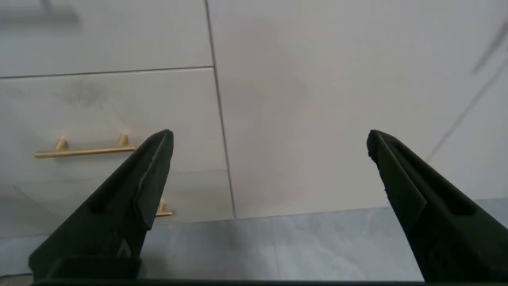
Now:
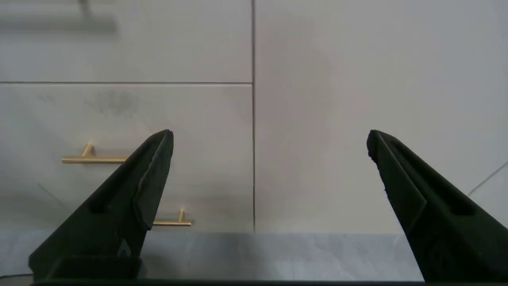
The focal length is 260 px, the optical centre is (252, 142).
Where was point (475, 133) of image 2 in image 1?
[421, 105]
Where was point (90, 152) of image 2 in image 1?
[63, 146]
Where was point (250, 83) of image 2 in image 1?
[211, 67]
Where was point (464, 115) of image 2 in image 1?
[409, 88]
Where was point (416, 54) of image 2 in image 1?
[357, 32]
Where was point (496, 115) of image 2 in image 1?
[436, 86]
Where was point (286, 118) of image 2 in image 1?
[249, 100]
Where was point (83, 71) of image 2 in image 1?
[49, 63]
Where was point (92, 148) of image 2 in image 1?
[65, 141]
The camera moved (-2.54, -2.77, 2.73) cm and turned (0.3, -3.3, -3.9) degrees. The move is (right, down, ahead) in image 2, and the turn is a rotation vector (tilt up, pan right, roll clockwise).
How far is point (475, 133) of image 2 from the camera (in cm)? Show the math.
In image 1: (421, 105)
Lens distortion: small
Without the rotation = (421, 105) rotated by (-0.3, 3.3, 3.9) degrees = (445, 117)
Shift in x = 445 - 475 = -30 px
Pixels from centre = 445 - 252 = 193 px
Depth = (focal length * move right - pixels from centre * move ahead) / shift = (260 * (-2.54) - 193 * 2.73) / (-30) = (-660.4 - 526.89) / (-30) = -1187.29 / (-30) = 39.6 cm
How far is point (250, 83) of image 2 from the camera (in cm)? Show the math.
In image 1: (211, 67)
Lens distortion: small
Without the rotation = (211, 67) rotated by (-0.3, 3.3, 3.9) degrees = (231, 67)
Shift in x = 231 - 250 = -19 px
Pixels from centre = 231 - 252 = -21 px
Depth = (focal length * move right - pixels from centre * move ahead) / shift = (260 * (-2.54) - (-21) * 2.73) / (-19) = (-660.4 - (-57.33)) / (-19) = -603.07 / (-19) = 31.7 cm
